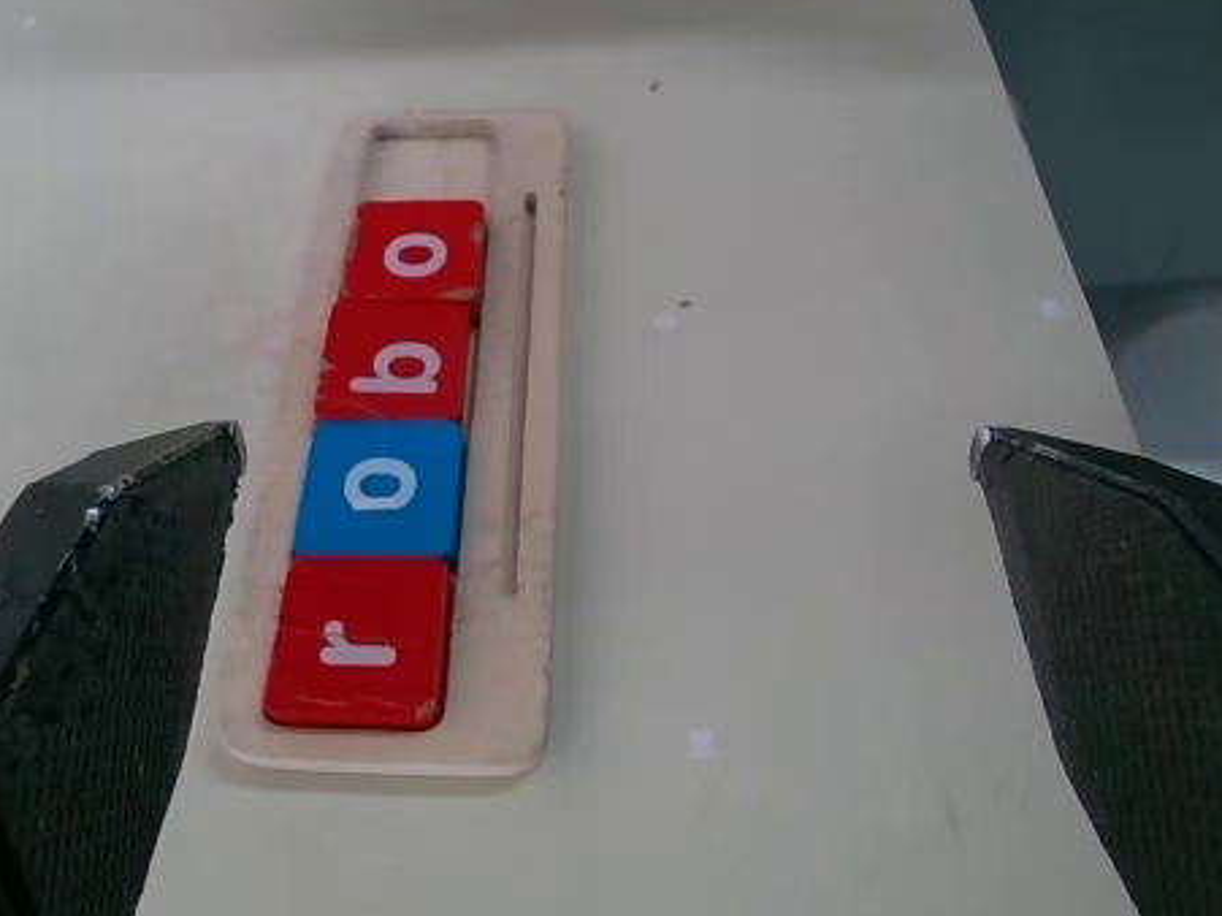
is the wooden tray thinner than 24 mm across no
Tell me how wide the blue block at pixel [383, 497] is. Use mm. approximately 31 mm
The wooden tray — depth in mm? approximately 267 mm
